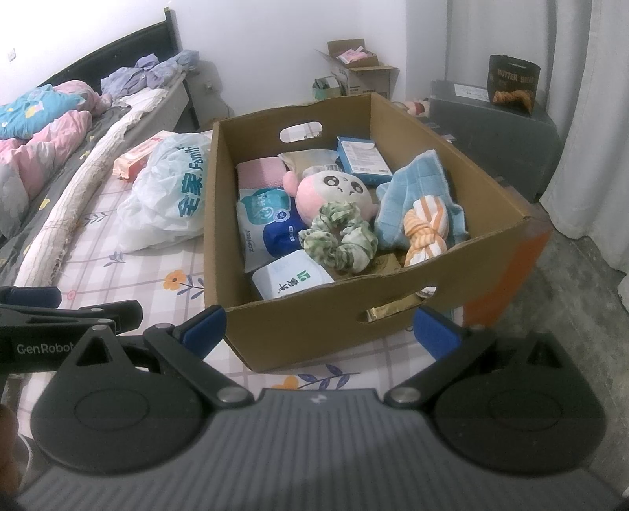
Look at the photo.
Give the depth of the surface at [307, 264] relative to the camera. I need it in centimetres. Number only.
28

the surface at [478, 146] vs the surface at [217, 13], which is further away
surface at [217, 13]

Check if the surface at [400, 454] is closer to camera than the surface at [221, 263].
Yes

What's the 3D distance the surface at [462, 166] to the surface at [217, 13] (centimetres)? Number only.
205

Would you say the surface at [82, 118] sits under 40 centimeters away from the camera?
No

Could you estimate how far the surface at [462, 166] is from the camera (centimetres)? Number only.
31

